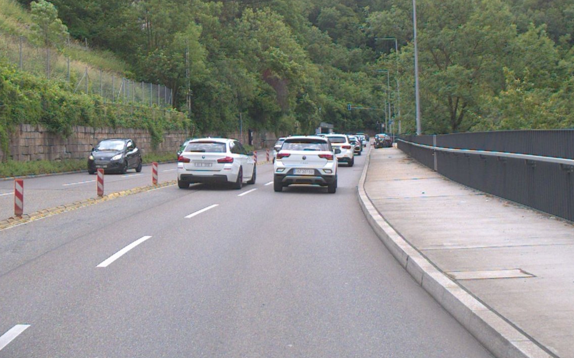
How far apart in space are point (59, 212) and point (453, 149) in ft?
35.3

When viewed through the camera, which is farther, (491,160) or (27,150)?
(27,150)

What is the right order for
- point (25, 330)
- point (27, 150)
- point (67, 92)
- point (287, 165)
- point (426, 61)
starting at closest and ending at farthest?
point (25, 330) → point (287, 165) → point (27, 150) → point (67, 92) → point (426, 61)

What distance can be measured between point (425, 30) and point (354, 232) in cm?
3895

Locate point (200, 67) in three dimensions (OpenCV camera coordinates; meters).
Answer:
(-6.63, -8.19, 61.93)

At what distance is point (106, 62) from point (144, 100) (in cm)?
666

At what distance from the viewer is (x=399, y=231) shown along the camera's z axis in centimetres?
1190

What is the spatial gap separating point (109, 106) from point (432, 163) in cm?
1797

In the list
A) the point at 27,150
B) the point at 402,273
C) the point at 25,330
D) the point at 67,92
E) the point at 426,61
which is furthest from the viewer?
the point at 426,61

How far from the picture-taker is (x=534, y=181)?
14147 millimetres

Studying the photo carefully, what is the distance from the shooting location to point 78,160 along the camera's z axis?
36388mm

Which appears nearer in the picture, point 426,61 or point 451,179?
point 451,179

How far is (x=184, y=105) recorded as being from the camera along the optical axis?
200 feet

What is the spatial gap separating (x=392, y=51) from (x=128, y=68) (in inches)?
822

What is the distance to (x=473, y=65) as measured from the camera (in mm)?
46366

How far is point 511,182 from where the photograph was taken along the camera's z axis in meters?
15.9

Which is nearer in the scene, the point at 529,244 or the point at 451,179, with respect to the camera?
the point at 529,244

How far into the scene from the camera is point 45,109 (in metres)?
33.2

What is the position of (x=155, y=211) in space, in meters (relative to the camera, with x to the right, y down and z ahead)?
(-2.69, 0.64, 16.52)

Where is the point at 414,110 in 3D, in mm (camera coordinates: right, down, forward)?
(7751, -4020, 50313)

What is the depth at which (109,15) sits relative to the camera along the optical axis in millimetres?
66847

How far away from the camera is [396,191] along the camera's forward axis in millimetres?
20179

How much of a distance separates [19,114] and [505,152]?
2070cm
